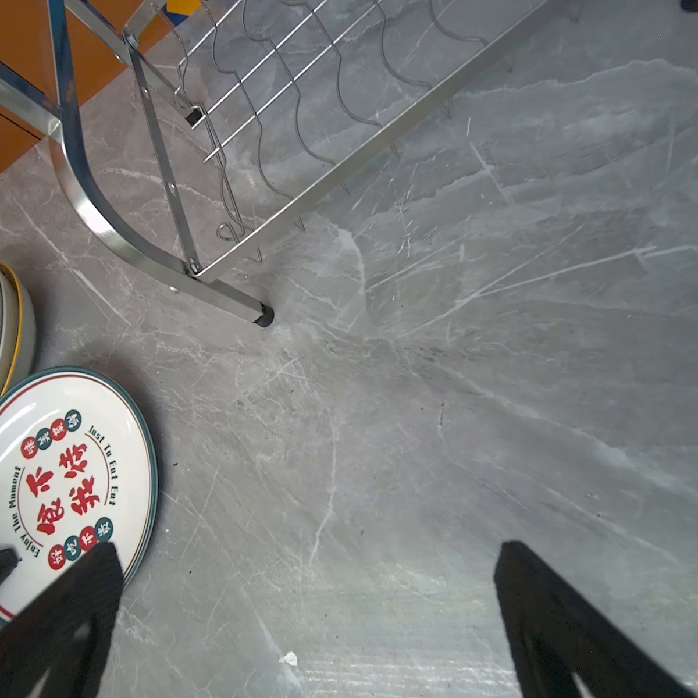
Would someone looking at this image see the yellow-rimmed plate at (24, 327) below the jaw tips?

No.

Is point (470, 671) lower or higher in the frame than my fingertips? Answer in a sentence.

Point (470, 671) is lower in the frame.

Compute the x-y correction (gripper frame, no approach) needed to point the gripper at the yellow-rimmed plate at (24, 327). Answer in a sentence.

The gripper should go 30.8 cm left and 8.3 cm down.

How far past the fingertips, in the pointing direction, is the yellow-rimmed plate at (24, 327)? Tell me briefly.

30.9 cm more.

